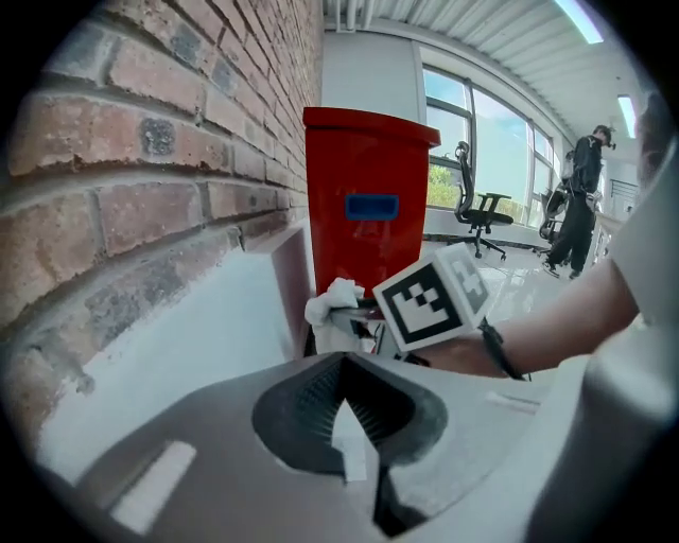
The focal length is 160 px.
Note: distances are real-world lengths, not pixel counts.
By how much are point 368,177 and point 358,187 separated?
20mm

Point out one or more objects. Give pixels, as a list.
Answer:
- office chair [481, 207]
- person [582, 202]

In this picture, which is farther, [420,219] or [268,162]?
[268,162]

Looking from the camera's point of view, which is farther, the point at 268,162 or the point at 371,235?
the point at 268,162

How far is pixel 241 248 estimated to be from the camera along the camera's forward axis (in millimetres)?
227

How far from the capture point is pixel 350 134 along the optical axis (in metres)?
0.171

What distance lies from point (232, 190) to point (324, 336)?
26.4cm

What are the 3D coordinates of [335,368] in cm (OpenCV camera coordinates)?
(-0.3, 6.0, 9.2)

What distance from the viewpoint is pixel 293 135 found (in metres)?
0.439

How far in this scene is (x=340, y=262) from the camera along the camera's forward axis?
9.97 inches

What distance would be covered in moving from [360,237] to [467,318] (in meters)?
0.177

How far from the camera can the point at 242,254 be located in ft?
0.741

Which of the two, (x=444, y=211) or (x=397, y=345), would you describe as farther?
(x=444, y=211)

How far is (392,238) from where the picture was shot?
238 mm

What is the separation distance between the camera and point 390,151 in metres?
0.183

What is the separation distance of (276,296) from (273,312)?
1.14 inches

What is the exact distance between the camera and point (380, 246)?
243mm

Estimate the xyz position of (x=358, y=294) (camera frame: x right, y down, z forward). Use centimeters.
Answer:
(2.7, 3.4, 25.3)
